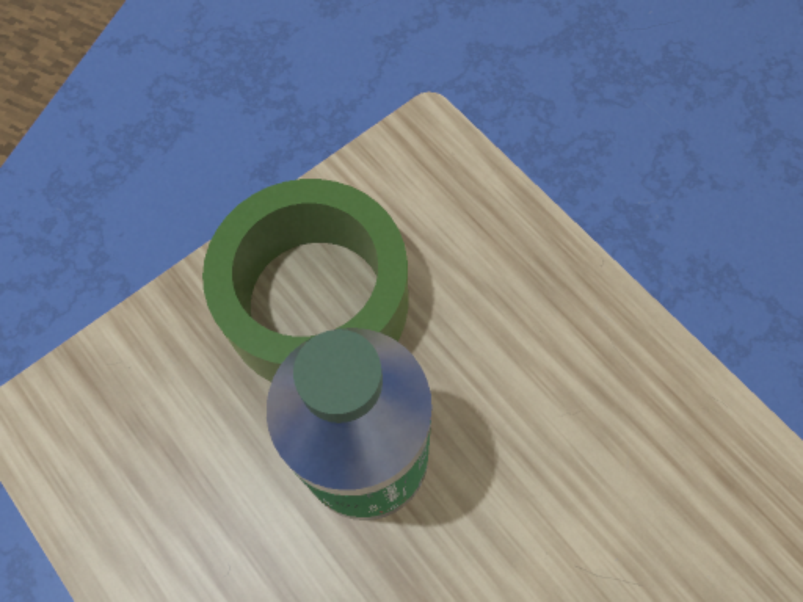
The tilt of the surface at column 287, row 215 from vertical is 1 degree.
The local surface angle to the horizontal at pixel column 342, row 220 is 89 degrees.
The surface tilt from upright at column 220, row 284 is 90 degrees.
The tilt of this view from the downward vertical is 22 degrees.
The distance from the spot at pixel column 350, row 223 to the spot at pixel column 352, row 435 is 6.6 inches.
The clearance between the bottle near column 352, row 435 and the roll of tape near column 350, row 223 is 0.3 inches.
